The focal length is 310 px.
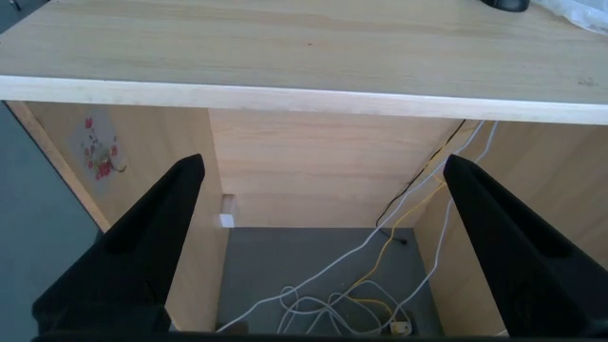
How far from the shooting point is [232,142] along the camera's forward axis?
0.922m

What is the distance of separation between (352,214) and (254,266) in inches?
16.81

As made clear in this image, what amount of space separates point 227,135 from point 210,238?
1.014 feet

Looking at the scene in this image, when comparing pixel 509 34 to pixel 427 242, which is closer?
pixel 509 34

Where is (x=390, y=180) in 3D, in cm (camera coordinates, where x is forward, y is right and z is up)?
(107.7, 30.7, -0.8)

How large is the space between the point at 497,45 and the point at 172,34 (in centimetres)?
28.7

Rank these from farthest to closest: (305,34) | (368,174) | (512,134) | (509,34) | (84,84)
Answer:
1. (368,174)
2. (512,134)
3. (509,34)
4. (305,34)
5. (84,84)

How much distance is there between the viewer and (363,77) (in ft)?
0.709

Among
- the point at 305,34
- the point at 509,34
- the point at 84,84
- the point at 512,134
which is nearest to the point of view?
the point at 84,84

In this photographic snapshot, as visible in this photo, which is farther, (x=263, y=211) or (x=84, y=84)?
(x=263, y=211)

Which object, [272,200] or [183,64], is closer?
[183,64]

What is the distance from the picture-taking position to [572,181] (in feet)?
2.059

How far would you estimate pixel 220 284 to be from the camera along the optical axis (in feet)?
3.669

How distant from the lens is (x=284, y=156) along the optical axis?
3.199ft

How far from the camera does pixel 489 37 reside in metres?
0.298

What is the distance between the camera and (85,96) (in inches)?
7.67

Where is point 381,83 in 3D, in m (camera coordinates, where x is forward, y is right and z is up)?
(0.213, 0.054, 0.065)

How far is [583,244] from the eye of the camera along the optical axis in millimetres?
604

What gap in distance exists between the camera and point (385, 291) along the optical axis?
3.739 feet

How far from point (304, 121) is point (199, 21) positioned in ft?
2.040

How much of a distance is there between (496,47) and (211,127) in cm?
73.4

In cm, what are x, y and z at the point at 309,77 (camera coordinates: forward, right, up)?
(20.9, 0.5, 6.8)

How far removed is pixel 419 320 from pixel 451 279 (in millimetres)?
191
